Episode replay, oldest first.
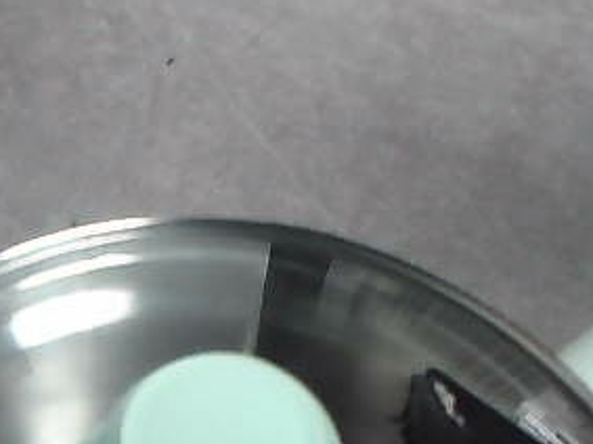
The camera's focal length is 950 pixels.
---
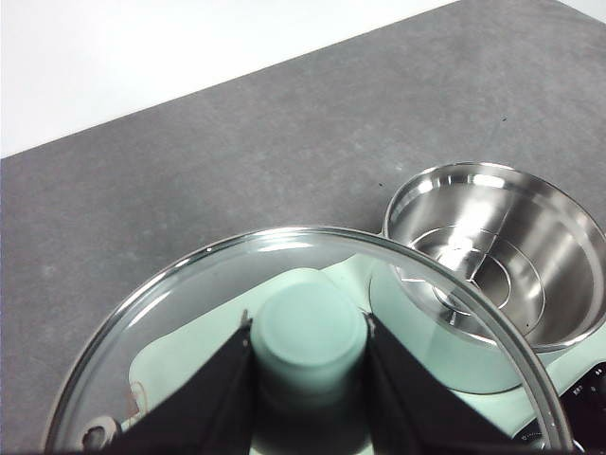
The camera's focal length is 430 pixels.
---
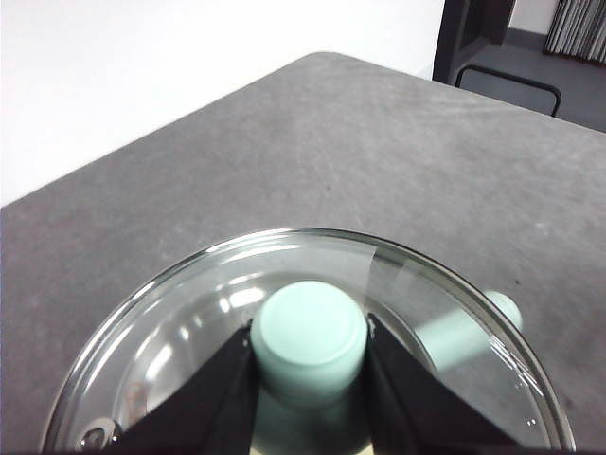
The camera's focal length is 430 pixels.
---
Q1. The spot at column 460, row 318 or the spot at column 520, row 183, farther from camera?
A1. spot at column 520, row 183

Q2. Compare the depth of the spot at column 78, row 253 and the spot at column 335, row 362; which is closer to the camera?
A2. spot at column 335, row 362

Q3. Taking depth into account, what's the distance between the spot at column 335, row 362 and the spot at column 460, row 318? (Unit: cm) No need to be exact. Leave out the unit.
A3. 10

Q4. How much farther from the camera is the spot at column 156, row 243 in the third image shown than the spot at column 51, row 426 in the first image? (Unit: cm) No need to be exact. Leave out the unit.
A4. 28

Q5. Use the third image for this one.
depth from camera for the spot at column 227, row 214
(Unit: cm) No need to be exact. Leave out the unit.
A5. 51

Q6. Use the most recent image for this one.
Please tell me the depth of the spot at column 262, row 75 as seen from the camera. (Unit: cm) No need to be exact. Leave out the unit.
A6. 78

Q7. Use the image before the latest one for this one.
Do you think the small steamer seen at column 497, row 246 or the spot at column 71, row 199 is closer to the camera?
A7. small steamer seen at column 497, row 246

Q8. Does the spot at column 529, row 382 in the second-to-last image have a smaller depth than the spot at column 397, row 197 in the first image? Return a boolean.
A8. True

